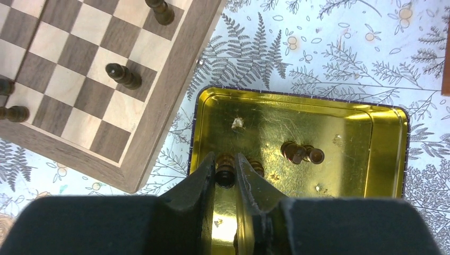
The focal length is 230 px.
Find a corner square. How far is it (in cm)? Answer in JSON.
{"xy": [110, 142], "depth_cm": 21.2}
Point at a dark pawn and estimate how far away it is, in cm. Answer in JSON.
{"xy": [127, 78], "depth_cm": 18.4}
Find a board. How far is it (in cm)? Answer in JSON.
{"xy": [96, 126], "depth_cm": 21.1}
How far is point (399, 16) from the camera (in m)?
0.229
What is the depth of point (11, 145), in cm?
23.9
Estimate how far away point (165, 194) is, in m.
0.082
